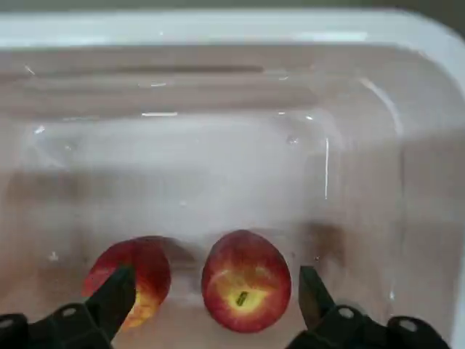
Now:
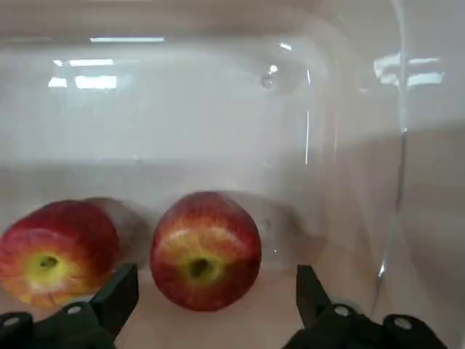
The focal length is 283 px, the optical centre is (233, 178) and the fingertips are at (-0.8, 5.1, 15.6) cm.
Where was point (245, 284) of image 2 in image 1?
[280, 310]
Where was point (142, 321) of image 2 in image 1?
[194, 339]
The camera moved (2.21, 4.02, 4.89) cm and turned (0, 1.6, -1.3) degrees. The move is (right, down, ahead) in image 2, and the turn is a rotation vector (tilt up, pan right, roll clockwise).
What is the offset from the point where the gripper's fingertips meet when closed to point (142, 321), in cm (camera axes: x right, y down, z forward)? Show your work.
Match in image 1: (194, 339)
Lens distortion: small
Corrected for the turn = (194, 339) rotated by (0, -1.6, 1.3) degrees = (182, 339)
Shift in x = 182 - 142 = 40 px
Pixels from centre = 182 - 233 = -51 px
Depth = (focal length · move right - pixels from centre · move ahead) / shift = (283 · 2.21 - (-51) · 4.89) / 40 = (625.43 - (-249.39)) / 40 = 874.82 / 40 = 21.9 cm
Right of the camera ≈ -7.2 cm
Down from the camera ≈ 11.1 cm
Offset = (right, down, depth) - fingertips = (-7.2, 11.1, 21.9) - (-0.8, 5.1, 15.6) = (-6.4, 6.0, 6.3) cm
Is that point where the fingertips would close? no
